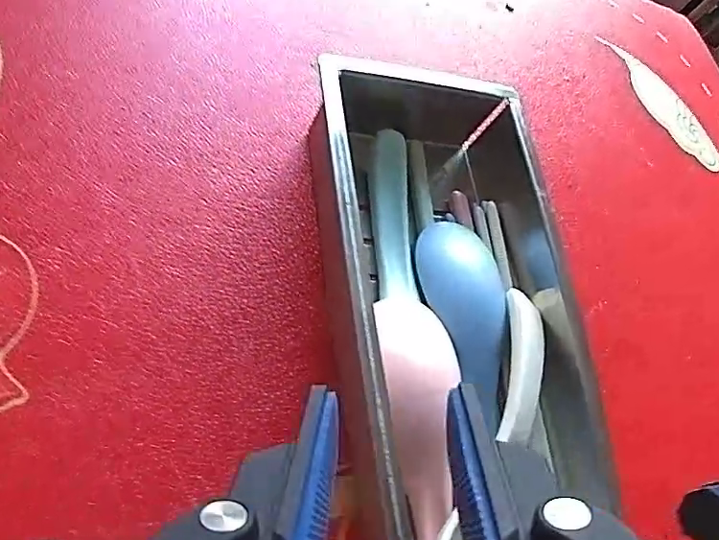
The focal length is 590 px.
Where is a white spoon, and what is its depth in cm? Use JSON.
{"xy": [524, 356], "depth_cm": 22.0}
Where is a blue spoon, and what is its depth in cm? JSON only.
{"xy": [459, 289], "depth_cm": 22.9}
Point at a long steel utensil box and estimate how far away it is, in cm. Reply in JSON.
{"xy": [333, 183], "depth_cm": 20.7}
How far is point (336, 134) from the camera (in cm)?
21.3
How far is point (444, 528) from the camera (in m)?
0.188
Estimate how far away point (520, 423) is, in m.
0.211
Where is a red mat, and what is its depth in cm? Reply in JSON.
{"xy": [122, 106], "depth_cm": 22.6}
